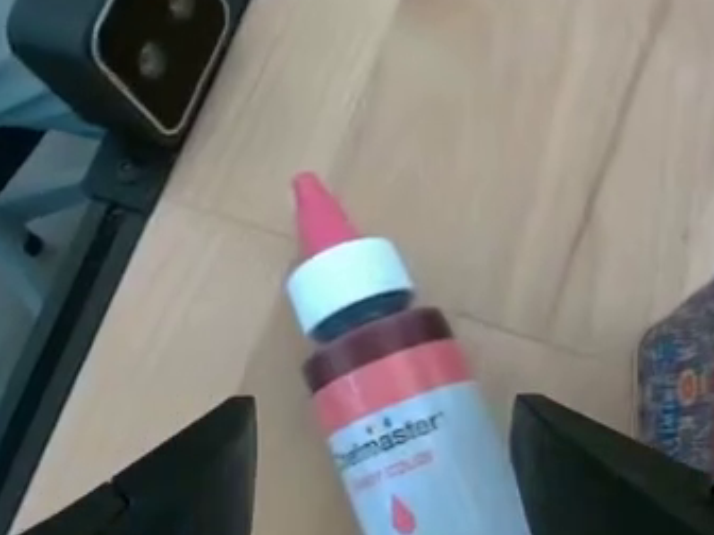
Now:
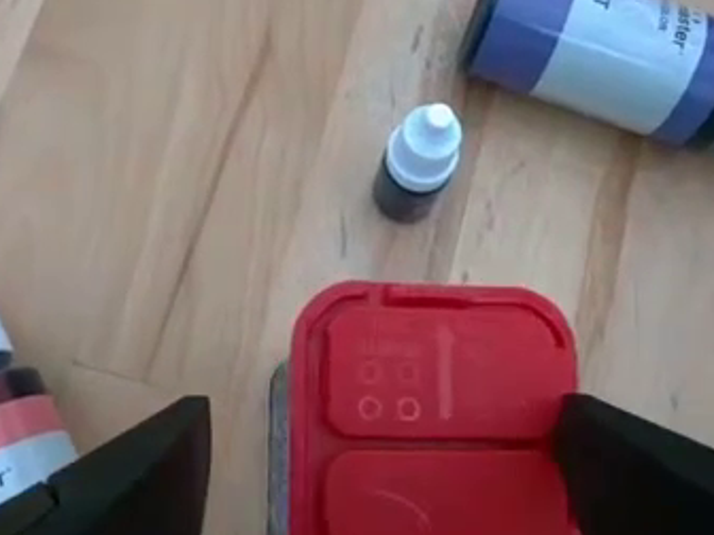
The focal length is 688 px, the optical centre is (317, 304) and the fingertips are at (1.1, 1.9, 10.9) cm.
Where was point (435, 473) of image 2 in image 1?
out of view
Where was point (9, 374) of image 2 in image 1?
[424, 314]
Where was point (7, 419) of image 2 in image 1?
[423, 363]
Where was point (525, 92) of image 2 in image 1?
out of view
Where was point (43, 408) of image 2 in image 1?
[457, 355]
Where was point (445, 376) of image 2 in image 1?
out of view
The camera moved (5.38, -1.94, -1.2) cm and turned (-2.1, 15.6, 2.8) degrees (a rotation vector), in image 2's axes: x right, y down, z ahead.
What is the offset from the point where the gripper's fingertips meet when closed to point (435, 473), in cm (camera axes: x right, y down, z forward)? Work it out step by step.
In image 1: out of view, so can't triangulate
Depth by eye ~ 10.1 cm
Right of the camera = (x - centre x) * depth / focal length = (435 - 317) * 10.1 / 688 = 1.7 cm
Down from the camera = (y - centre y) * depth / focal length = (473 - 304) * 10.1 / 688 = 2.5 cm
Offset = (right, down, depth) - fingertips = (1.7, 2.5, 10.1) - (1.1, 1.9, 10.9) = (0.6, 0.6, -0.8) cm
Between the fingers? yes
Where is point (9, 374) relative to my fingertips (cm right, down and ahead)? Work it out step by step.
In image 1: (424, 314)
Lens distortion: small
Without the rotation = (424, 314) rotated by (2.1, -15.6, -2.8) degrees = (235, 288)
Shift in x = 235 - 9 = 226 px
Pixels from centre = 235 - 317 = -82 px
Depth = (focal length * move right - pixels from centre * move ahead) / shift = (688 * 5.38 - (-82) * (-1.2)) / 226 = (3701.44 - 98.4) / 226 = 3603.04 / 226 = 15.9 cm
Right of the camera = (x - centre x) * depth / focal length = (9 - 317) * 15.9 / 688 = -7.1 cm
Down from the camera = (y - centre y) * depth / focal length = (374 - 304) * 15.9 / 688 = 1.6 cm
Offset = (right, down, depth) - fingertips = (-7.1, 1.6, 15.9) - (1.1, 1.9, 10.9) = (-8.2, -0.3, 5.0) cm
Between the fingers? no
